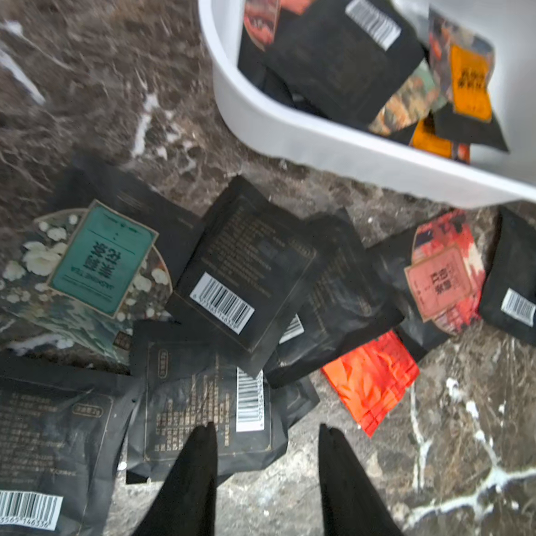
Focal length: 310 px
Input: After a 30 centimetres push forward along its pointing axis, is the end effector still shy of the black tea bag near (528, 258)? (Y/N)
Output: N
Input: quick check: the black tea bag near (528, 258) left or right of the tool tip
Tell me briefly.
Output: Relative to the gripper, the black tea bag near (528, 258) is on the right.
